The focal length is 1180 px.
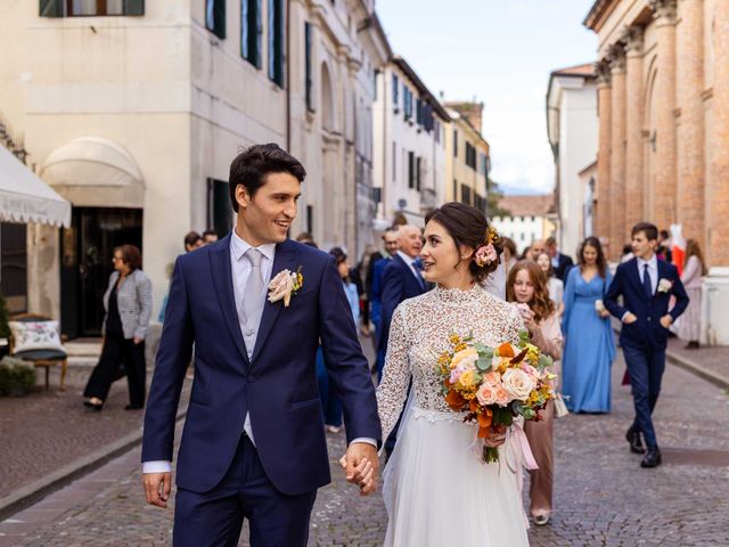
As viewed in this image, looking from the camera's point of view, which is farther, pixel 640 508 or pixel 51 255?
pixel 51 255

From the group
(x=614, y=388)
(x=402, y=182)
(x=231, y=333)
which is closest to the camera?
(x=231, y=333)

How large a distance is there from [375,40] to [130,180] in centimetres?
2679

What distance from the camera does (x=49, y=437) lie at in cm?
1113

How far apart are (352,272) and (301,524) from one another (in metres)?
17.1

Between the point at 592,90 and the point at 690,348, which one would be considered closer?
the point at 690,348

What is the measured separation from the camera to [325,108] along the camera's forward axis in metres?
34.6

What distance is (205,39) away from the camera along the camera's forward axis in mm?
19297

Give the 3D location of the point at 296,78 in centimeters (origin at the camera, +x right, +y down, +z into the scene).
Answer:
(-159, -458, 2777)

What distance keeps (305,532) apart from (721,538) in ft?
12.7

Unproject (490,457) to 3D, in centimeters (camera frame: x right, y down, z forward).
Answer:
(52, 76, 491)

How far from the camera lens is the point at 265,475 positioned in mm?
3963

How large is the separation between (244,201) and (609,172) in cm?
3999

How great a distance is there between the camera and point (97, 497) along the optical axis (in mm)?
8516

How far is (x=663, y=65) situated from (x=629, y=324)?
71.7 feet

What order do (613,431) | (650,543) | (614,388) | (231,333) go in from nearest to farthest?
(231,333) < (650,543) < (613,431) < (614,388)

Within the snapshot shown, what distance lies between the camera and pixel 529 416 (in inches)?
186

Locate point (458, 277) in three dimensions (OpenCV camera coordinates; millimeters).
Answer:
(412, 17, 5199)

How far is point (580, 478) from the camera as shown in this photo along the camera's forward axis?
9195 mm

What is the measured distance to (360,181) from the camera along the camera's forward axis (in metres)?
40.2

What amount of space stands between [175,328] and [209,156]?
15.9 metres

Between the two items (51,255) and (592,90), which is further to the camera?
(592,90)

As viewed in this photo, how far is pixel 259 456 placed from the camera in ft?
13.0
